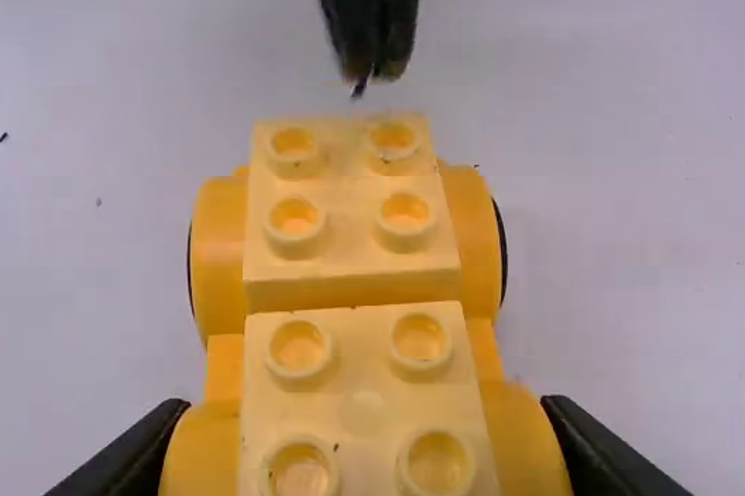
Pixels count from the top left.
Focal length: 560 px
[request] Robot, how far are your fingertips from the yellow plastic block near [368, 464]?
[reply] 0.03 meters
